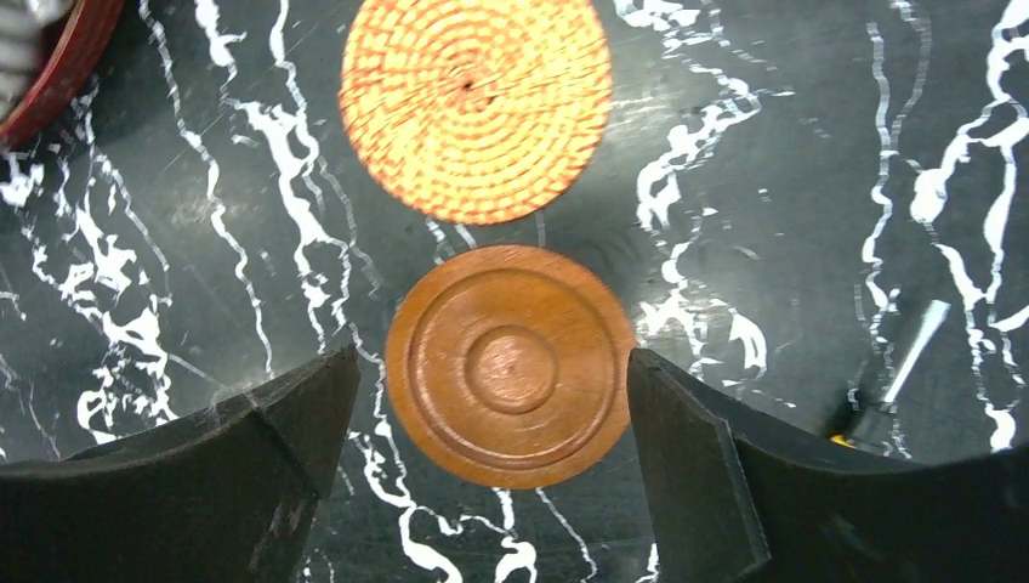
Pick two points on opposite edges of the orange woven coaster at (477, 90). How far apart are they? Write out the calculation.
Actual size ≈ 10.6 cm
Edge pixels: (342, 111), (607, 111)
Size in the image = 607 - 342 = 265 px
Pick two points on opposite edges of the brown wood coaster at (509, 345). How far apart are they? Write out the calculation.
Actual size ≈ 10.8 cm
Edge pixels: (499, 485), (518, 246)
Size in the image = √((518 - 499)² + (485 - 246)²) = 240 px
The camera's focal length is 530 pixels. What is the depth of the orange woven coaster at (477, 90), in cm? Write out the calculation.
Distance = focal length · actual size / size in the image = 530 · 10.6 / 265 = 21.2 cm
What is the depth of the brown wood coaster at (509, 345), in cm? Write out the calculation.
Distance = focal length · actual size / size in the image = 530 · 10.8 / 240 = 23.9 cm
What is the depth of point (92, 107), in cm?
22.6
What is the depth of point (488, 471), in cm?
23.6
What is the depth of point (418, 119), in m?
0.211
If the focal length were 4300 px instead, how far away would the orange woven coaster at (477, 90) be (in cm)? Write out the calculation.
Distance = focal length · actual size / size in the image = 4300 · 10.6 / 265 = 172.0 cm
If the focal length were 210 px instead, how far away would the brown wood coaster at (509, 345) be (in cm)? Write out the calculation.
Distance = focal length · actual size / size in the image = 210 · 10.8 / 240 = 9.4 cm
